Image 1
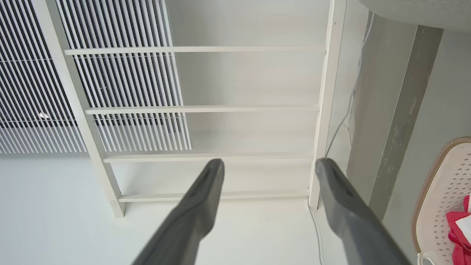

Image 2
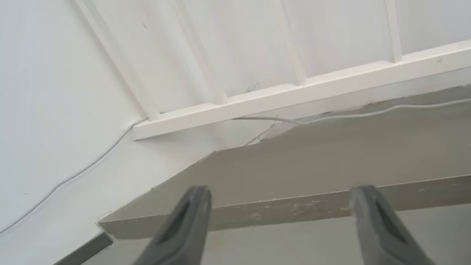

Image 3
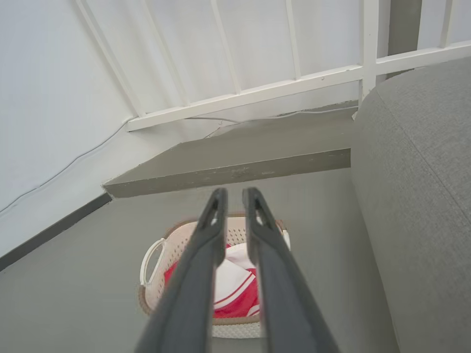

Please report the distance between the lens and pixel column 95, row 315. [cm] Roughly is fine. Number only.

58

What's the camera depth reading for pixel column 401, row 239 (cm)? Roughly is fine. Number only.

28

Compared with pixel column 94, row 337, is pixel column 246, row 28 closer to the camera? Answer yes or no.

No

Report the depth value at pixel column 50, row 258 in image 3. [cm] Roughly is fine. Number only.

81

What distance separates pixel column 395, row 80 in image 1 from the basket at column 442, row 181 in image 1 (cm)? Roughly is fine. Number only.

35

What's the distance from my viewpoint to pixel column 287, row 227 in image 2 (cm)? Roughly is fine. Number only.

78

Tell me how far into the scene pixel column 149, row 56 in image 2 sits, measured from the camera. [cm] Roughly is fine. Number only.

92

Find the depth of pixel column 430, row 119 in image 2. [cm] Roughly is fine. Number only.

79

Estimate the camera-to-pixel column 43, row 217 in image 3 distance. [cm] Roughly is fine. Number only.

88

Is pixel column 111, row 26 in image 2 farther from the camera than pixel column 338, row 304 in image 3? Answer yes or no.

Yes

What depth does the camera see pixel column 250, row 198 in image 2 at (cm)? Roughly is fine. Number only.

81

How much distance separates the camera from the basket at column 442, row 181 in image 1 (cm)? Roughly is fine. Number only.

40

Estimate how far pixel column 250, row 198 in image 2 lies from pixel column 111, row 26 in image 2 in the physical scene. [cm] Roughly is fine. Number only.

48

